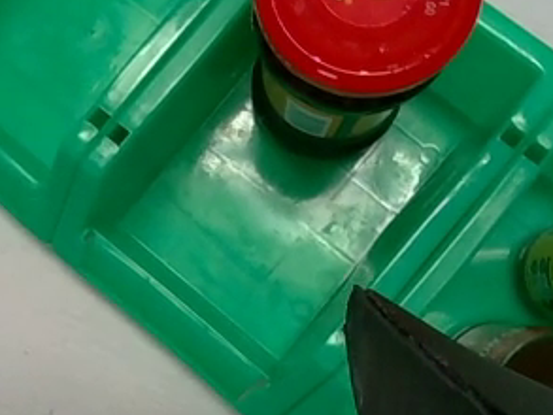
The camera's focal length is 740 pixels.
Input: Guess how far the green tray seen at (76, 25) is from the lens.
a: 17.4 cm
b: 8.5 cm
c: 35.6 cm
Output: c
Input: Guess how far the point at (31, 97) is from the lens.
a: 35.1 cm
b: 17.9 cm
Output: a
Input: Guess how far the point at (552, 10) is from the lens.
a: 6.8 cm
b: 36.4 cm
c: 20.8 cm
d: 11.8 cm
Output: b
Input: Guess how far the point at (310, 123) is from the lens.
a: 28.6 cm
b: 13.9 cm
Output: a
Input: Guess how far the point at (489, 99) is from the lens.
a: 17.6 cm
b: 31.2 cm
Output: b
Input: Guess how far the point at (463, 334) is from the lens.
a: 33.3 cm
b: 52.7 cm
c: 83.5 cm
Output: a
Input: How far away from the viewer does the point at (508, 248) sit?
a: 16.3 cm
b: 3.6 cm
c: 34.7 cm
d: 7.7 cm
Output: c
